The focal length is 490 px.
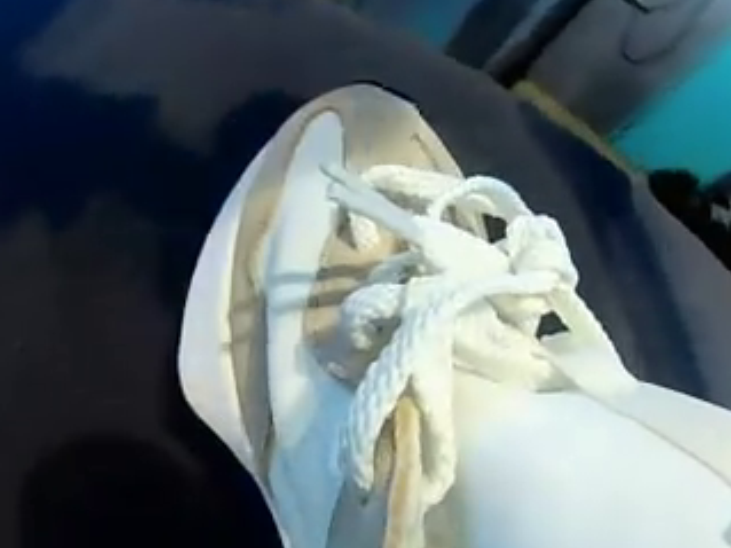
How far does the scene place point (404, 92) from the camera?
365 millimetres

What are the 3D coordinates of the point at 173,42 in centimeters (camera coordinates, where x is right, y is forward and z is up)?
(-13.3, 30.8, 17.8)

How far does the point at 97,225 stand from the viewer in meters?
0.22

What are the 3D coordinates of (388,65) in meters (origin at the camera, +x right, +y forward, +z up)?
(0.020, 0.379, 0.176)

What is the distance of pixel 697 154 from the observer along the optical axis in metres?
2.10

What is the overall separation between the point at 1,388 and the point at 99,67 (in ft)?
0.73

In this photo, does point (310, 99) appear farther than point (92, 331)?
Yes

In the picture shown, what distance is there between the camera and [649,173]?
232.0 cm

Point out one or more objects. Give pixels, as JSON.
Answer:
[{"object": "shoe", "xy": [532, 450]}]

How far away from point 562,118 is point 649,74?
20.37 inches

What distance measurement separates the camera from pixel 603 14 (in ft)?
5.76

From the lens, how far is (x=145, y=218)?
9.06 inches

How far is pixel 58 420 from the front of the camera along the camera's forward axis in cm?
16.8

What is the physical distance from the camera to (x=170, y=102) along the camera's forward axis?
277 millimetres

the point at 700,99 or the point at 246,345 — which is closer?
the point at 246,345

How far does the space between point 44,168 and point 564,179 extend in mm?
388

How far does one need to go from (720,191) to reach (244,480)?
289.9 cm

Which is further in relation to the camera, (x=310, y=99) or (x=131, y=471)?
(x=310, y=99)
